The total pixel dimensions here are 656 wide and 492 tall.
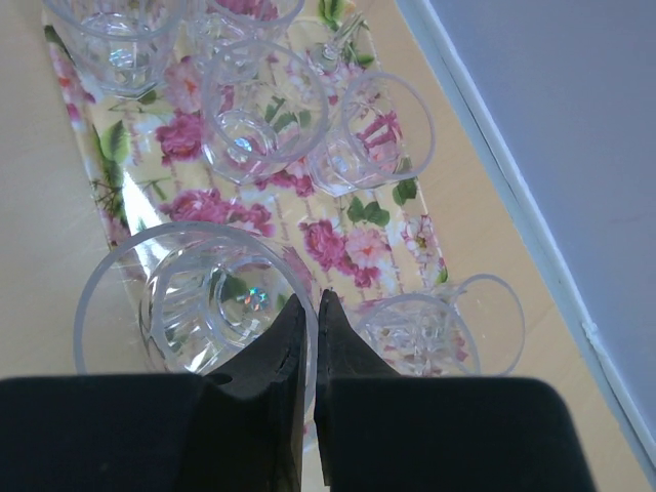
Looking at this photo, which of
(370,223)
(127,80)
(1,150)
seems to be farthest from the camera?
(370,223)

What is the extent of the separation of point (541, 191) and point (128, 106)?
348 millimetres

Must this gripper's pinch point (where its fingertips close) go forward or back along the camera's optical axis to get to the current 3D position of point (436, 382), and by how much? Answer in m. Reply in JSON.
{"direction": "back", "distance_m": 0.116}

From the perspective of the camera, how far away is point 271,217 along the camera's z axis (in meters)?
0.265

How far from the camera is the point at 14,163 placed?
213 millimetres

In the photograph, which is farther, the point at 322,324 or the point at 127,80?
the point at 127,80

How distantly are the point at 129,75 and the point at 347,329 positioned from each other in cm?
22.2

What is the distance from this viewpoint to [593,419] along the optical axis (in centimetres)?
37.8

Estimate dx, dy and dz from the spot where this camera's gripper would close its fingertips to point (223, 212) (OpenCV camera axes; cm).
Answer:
(-6.1, -4.2, 10.3)

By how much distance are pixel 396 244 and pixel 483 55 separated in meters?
0.196

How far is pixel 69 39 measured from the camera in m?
0.227

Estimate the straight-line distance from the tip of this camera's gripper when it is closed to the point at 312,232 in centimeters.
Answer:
13.1

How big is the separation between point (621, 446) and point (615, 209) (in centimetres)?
23.6

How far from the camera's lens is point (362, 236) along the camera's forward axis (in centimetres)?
29.3

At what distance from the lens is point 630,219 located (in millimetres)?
328

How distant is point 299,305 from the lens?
12.5 centimetres

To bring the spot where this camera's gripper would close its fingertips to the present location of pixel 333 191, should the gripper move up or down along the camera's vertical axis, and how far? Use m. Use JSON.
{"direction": "up", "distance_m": 0.060}

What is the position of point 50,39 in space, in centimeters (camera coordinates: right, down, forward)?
(-15.2, -11.4, 21.8)

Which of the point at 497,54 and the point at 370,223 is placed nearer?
the point at 370,223

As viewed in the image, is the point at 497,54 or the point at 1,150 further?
the point at 497,54

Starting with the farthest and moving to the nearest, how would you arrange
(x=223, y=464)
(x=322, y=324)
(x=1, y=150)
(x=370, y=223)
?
(x=370, y=223), (x=1, y=150), (x=322, y=324), (x=223, y=464)

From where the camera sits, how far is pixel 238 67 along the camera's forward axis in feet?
0.882

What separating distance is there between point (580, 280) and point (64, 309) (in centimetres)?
42.5

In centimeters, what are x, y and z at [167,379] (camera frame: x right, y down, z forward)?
(-1.3, 1.1, 3.3)

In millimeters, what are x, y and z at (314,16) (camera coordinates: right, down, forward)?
(-12, -175, 303)

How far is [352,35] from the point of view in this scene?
0.313 metres

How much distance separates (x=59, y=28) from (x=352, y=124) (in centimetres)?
18.6
